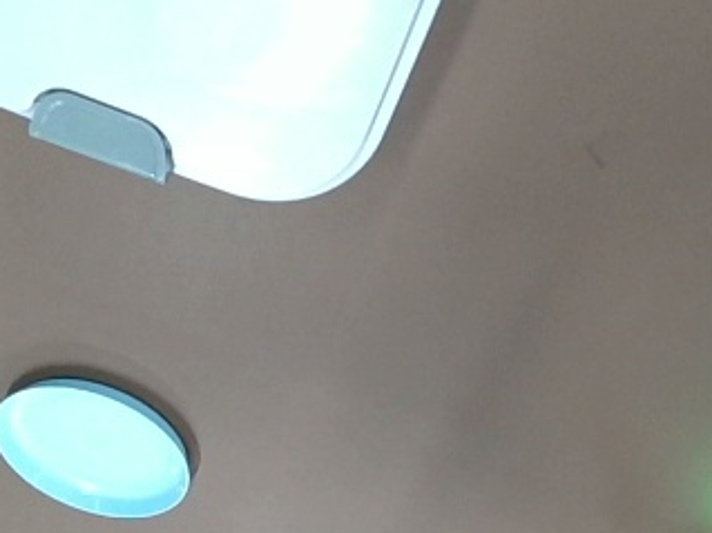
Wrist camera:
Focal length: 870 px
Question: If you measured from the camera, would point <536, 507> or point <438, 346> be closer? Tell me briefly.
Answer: From the camera's viewpoint, the closer of point <536, 507> and point <438, 346> is point <438, 346>.

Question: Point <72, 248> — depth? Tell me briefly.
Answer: The distance between the lens and point <72, 248> is 67.3 centimeters.

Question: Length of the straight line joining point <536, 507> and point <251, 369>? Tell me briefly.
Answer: The straight-line distance between point <536, 507> and point <251, 369> is 29.4 centimeters.

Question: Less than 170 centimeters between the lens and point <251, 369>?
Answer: Yes

